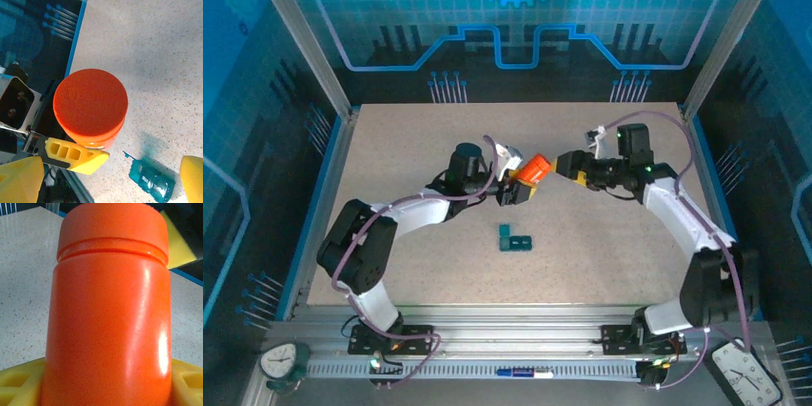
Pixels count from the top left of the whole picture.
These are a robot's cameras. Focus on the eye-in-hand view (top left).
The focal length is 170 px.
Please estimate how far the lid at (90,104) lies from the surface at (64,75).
736 mm
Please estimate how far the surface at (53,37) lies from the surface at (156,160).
671 mm
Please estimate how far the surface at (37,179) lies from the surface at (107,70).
432 mm
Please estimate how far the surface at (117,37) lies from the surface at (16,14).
447 mm
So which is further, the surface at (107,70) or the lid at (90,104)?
the surface at (107,70)
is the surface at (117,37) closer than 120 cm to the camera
yes
